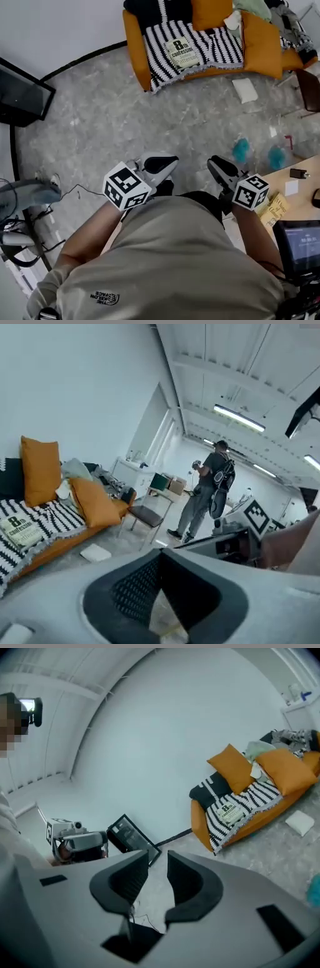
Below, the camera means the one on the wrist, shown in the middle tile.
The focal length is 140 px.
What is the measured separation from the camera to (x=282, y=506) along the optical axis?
3.904 meters

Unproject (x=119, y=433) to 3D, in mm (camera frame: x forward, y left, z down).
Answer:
(1942, 620, -766)

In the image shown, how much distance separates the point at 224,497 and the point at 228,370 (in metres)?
2.120

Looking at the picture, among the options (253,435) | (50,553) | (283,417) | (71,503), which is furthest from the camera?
(253,435)

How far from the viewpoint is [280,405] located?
178.1 cm

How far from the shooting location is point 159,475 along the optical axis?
3.182 metres

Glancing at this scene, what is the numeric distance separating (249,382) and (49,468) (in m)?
2.904

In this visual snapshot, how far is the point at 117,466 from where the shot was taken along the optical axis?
84.95 inches

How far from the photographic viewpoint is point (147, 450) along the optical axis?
3366mm

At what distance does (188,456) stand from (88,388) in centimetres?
393.2

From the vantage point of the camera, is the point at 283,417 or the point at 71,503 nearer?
the point at 71,503

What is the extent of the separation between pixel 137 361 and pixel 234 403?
7.324 ft

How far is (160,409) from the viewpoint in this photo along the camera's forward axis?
3088 millimetres

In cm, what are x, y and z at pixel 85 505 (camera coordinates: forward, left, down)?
(100.1, 59.6, 17.4)

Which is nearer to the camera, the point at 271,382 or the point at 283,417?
the point at 271,382

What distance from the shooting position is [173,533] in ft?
6.791

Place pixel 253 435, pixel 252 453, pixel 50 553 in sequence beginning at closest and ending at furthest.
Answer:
pixel 50 553 → pixel 253 435 → pixel 252 453

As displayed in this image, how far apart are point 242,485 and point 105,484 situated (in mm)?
4358

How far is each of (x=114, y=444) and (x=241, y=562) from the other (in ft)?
6.839

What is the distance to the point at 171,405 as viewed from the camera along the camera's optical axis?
3.355 m

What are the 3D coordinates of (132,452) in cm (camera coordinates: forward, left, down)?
(245.0, 50.8, -59.0)

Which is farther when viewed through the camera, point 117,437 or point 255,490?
point 255,490

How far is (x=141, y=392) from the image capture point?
1.980m
